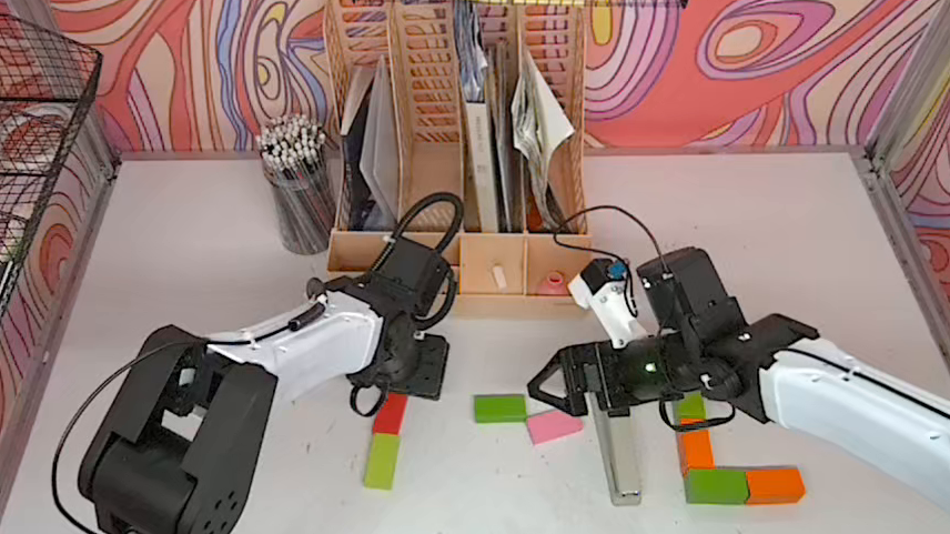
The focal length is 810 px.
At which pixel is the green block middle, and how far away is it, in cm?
(501, 406), 94.8 cm
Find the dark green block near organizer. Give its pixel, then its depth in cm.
(703, 487), 90.2 cm
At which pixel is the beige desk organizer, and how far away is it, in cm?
(466, 124), 87.5 cm
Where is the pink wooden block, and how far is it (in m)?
(544, 429), 0.940 m
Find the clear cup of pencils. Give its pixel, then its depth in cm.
(297, 158), 97.4 cm
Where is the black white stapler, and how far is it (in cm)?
(619, 433), 90.6 cm
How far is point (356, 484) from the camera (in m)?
0.908
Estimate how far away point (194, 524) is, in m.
0.493
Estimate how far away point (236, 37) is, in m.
1.117
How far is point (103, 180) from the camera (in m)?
1.252
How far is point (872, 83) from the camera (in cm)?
118.8
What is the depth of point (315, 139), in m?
0.991
